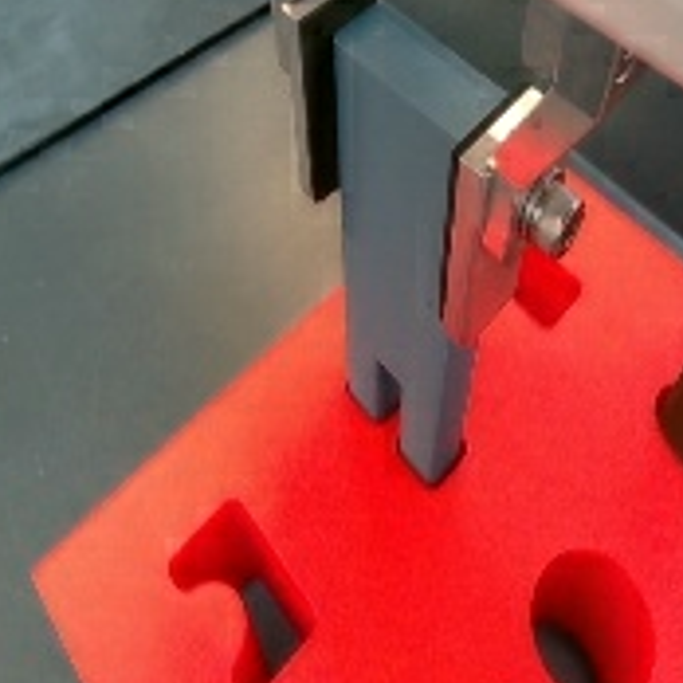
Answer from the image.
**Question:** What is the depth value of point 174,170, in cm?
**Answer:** 34.6 cm

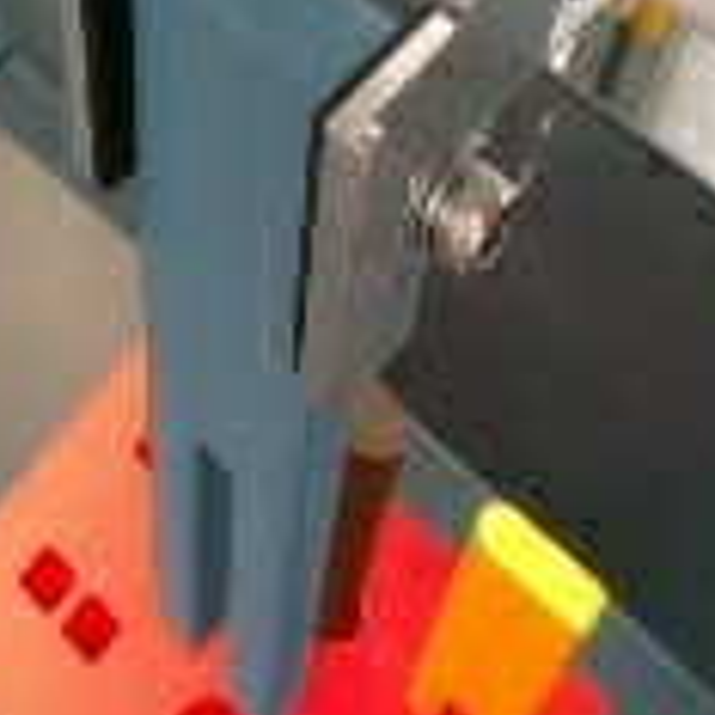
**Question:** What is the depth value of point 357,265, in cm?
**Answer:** 11.8 cm

